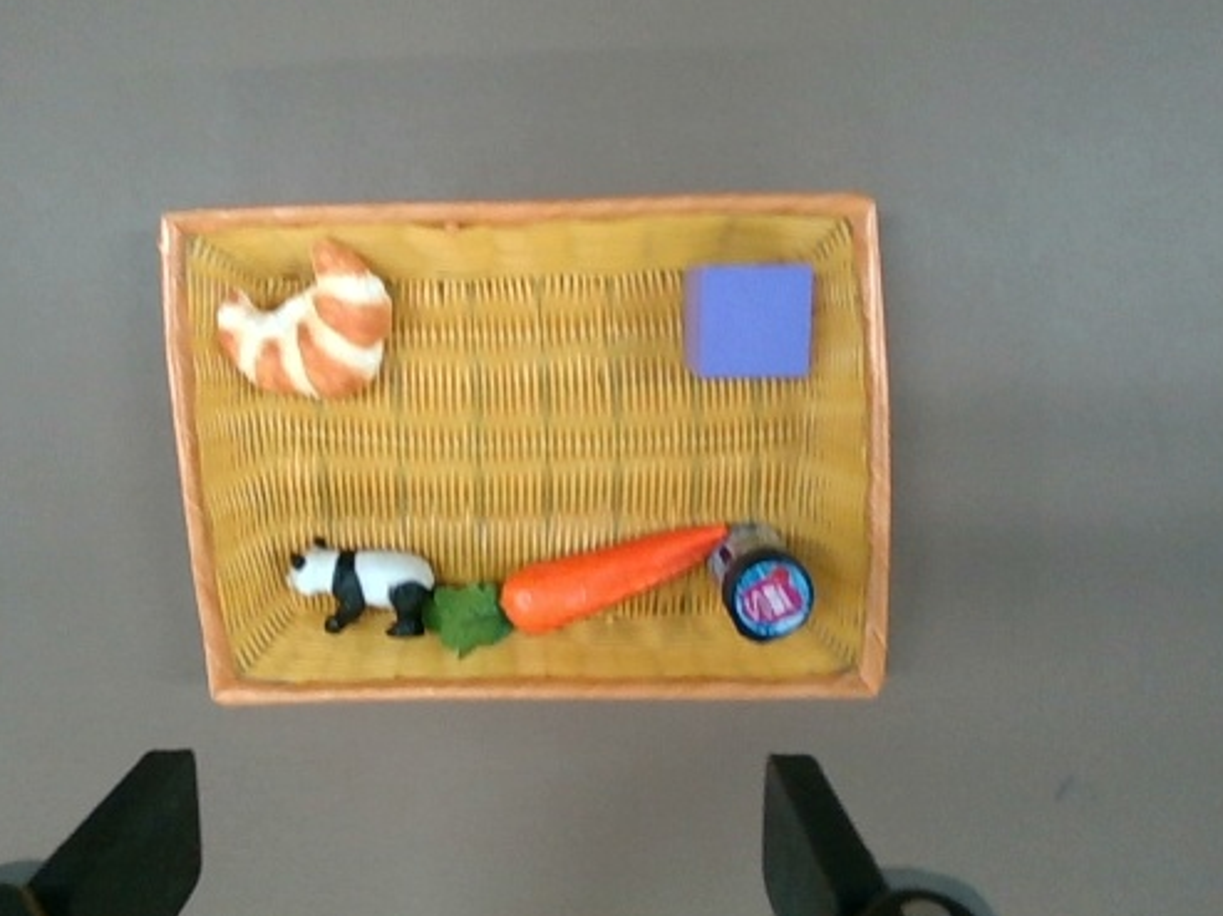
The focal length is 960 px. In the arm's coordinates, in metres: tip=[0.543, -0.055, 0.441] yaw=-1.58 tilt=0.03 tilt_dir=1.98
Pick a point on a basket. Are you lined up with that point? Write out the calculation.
Basket: at (537, 423)
Where the gripper would land: (544, 477)
Error right in the image ≈ -0.004 m
Error up in the image ≈ 0.034 m
Image right, in the arm's axes = (cos(yaw), sin(yaw)) = (cos(-1.58), sin(-1.58)) = (-0.009, -1.000)
Image up, in the arm's axes = (-sin(yaw), cos(yaw)) = (1.000, -0.009)
Move = error right × image right + error up × image up = -0.004 × (-0.009, -1.000) + 0.034 × (1.000, -0.009) = (0.034, 0.004) m
Target = tip + move = (0.543, -0.055) + (0.034, 0.004) = (0.577, -0.051) m
Distance to move = √(0.034² + 0.004²) = 0.034 m
Lined up (within 0.02 m)? 0.034 ≥ 0.02, so no
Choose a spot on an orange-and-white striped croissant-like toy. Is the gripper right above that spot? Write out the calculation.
Orange-and-white striped croissant-like toy: at (316, 348)
Where the gripper would land: (544, 477)
Error right in the image ≈ -0.127 m
Error up in the image ≈ 0.082 m
Image right, in the arm's axes = (cos(yaw), sin(yaw)) = (cos(-1.58), sin(-1.58)) = (-0.009, -1.000)
Image up, in the arm's axes = (-sin(yaw), cos(yaw)) = (1.000, -0.009)
Move = error right × image right + error up × image up = -0.127 × (-0.009, -1.000) + 0.082 × (1.000, -0.009) = (0.083, 0.126) m
Target = tip + move = (0.543, -0.055) + (0.083, 0.126) = (0.626, 0.071) m
Distance to move = √(0.083² + 0.126²) = 0.151 m
Lined up (within 0.02 m)? 0.151 ≥ 0.02, so no
